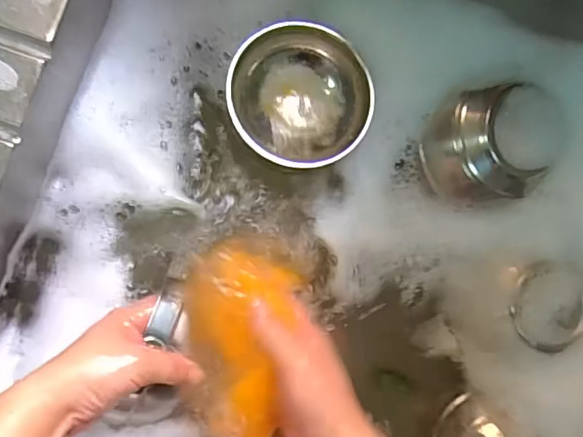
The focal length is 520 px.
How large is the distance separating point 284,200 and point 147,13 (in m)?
0.19

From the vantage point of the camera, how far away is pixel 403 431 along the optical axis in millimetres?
470

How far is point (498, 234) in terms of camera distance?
462 mm

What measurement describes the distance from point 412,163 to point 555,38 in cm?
15.1

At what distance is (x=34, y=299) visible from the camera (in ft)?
1.43

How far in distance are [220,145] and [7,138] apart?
0.17m

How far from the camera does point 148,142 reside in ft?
1.40

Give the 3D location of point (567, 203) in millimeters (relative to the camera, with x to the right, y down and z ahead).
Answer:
(240, -13, 454)

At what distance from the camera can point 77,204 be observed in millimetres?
419

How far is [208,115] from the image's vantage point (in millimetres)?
447

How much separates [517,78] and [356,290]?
22.6 centimetres

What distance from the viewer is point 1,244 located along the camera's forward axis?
1.249 ft

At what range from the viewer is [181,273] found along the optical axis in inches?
16.25

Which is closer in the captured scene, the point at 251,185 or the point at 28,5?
the point at 28,5

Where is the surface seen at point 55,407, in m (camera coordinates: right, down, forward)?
(-0.145, 0.115, 0.319)

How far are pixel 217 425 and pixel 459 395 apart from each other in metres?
0.23

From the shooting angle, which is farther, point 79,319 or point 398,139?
point 398,139

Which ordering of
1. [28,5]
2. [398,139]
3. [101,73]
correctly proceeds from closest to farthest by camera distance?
[28,5] → [101,73] → [398,139]

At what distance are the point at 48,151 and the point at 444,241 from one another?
1.131 feet

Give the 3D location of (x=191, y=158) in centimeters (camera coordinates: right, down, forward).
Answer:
(-8.5, -5.0, 43.9)

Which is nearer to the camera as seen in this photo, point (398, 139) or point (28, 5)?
point (28, 5)

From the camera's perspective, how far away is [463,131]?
17.25 inches

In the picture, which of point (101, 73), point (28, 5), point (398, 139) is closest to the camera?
point (28, 5)
